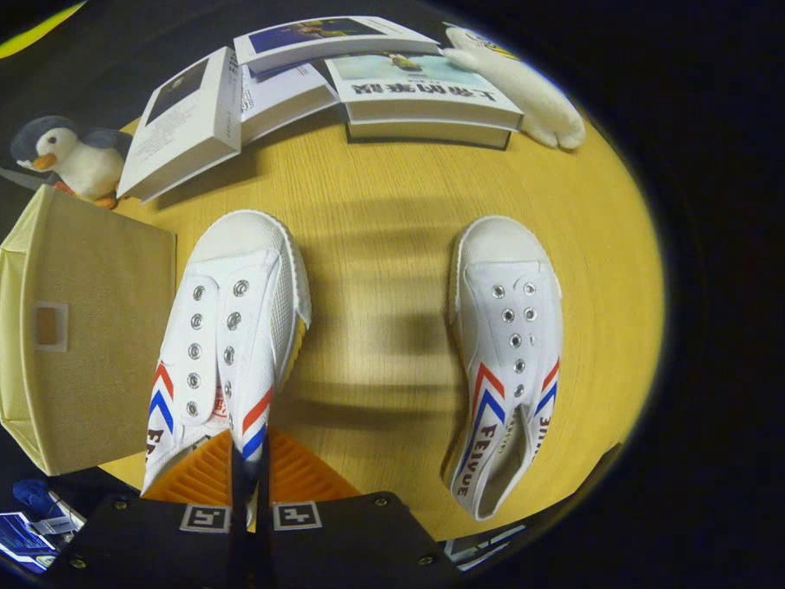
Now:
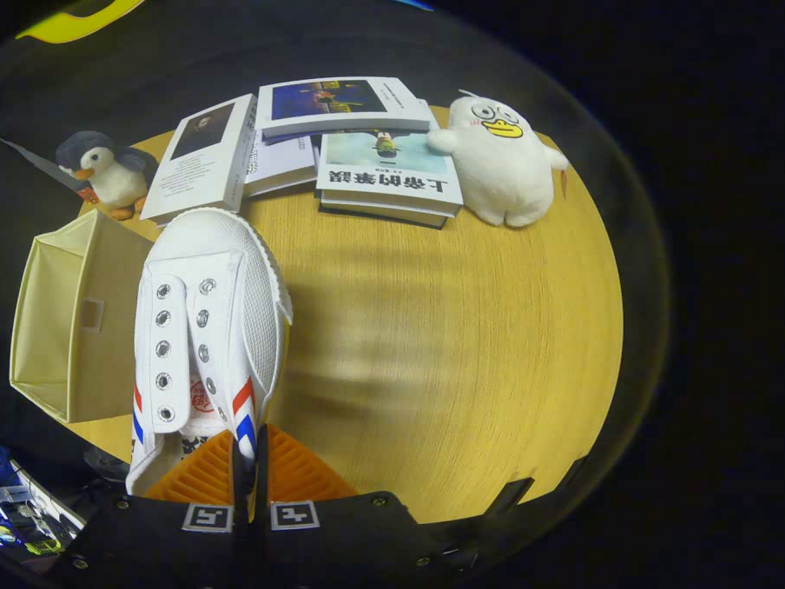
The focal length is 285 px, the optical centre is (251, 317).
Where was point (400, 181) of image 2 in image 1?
[444, 89]
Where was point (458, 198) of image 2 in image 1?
[514, 108]
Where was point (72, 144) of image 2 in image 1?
[26, 133]
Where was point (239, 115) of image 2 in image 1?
[216, 64]
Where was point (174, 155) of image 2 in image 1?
[149, 119]
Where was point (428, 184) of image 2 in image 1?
[476, 93]
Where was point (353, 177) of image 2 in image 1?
[386, 88]
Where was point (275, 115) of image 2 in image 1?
[260, 49]
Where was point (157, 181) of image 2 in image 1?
[133, 150]
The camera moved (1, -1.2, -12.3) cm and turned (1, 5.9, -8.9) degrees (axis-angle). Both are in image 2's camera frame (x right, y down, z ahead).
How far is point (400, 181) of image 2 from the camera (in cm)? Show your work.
In image 1: (444, 89)
Lens distortion: too large to triangulate
Depth ≈ 25.3 cm
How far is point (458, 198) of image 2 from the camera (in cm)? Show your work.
In image 1: (514, 108)
Lens distortion: too large to triangulate
Depth ≈ 22.3 cm
